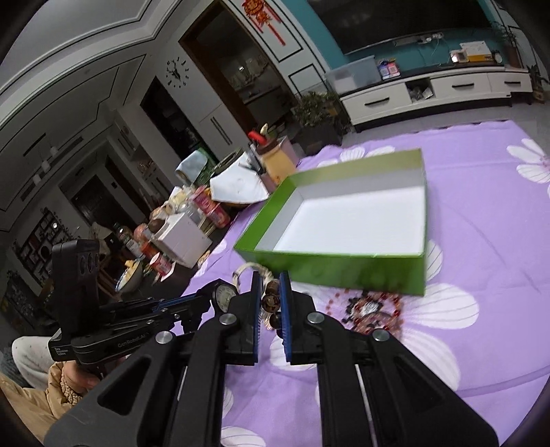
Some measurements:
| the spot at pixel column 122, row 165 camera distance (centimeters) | 380.8 |
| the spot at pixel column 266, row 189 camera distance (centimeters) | 59.7 |
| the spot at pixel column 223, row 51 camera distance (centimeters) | 312.0 |
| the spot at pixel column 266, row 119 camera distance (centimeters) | 322.6 |
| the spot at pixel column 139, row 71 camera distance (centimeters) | 225.0 |
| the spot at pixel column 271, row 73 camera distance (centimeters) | 334.9 |
